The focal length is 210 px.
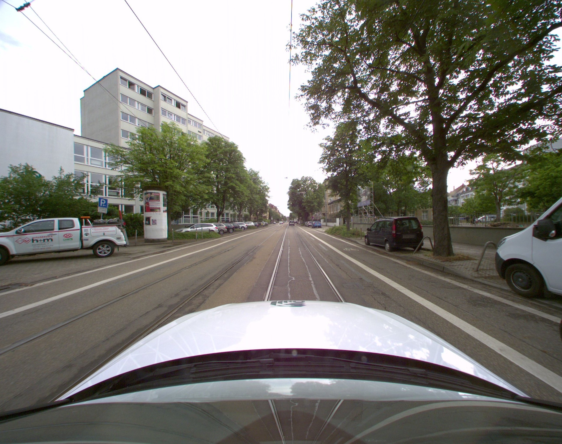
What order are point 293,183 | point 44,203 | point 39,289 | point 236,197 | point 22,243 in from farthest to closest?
point 293,183 → point 236,197 → point 44,203 → point 22,243 → point 39,289

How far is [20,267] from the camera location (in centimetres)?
774

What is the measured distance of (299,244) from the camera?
14041 mm

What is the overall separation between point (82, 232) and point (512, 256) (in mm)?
15578

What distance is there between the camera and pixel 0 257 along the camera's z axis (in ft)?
25.6

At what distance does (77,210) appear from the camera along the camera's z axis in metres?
14.1

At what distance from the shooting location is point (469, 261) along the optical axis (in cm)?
714

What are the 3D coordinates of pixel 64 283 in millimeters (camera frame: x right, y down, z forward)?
(-5985, 1676, 5711)

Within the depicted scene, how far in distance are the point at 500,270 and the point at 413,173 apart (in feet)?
28.5

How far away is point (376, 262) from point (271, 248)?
579 centimetres

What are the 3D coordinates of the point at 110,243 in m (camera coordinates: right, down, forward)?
(-8.54, 1.09, 10.32)

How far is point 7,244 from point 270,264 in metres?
9.86

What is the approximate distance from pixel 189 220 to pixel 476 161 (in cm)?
3896

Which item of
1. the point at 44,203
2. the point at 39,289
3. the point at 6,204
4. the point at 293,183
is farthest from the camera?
the point at 293,183

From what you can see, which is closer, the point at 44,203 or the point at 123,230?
the point at 123,230

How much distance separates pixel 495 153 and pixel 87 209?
21.7 m

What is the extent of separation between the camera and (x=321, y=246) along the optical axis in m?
12.9

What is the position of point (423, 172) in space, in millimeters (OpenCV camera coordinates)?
(6824, -2332, 10327)

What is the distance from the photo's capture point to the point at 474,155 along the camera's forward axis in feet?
21.7

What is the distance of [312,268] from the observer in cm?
666

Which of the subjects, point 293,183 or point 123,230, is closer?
point 123,230

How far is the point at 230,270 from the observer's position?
22.1ft

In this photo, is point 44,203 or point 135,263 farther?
point 44,203
